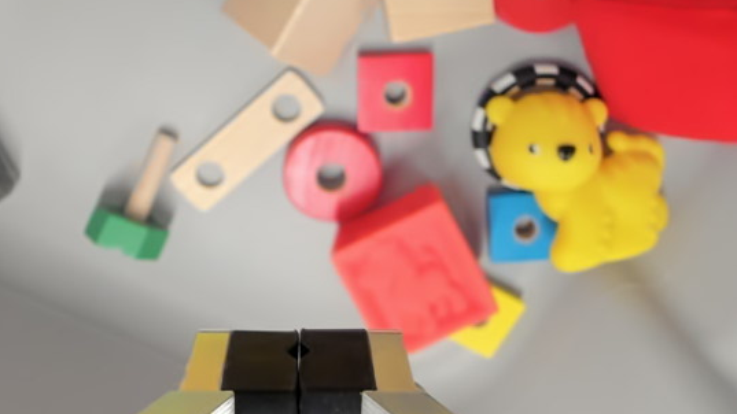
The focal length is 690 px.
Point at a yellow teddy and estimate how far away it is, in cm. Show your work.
Pixel: (607, 206)
Endpoints: (572, 98), (585, 268)
Apparent size = √((585 − 572)² + (268 − 98)²) = 170 px
Real size ≈ 7.6 cm
Depth = focal length × real size / apparent size = 690 × 7.6 / 170 = 30.8 cm
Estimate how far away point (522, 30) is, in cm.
32.0
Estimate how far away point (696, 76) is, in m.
0.268
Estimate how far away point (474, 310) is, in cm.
29.6
